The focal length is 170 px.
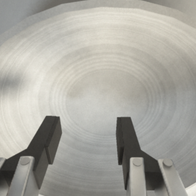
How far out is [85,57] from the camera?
4.99 inches

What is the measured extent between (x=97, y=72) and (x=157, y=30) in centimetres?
5.7

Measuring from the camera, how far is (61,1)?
0.113 meters

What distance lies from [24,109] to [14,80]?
31mm

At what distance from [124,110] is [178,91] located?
0.159 feet

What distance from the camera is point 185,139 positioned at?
148 mm

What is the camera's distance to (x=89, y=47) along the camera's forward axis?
4.64 inches

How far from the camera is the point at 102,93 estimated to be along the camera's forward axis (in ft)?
0.481

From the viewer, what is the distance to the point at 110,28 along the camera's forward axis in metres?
0.100

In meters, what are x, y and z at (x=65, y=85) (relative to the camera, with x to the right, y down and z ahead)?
(-0.027, -0.011, 0.142)

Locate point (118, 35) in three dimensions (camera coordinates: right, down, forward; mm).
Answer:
(13, -39, 107)

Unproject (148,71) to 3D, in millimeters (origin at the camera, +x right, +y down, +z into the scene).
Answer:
(40, -21, 132)

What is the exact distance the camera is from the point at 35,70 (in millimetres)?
122

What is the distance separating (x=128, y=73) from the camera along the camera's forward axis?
135 mm

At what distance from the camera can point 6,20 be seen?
120 mm

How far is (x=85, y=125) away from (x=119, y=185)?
0.071 metres
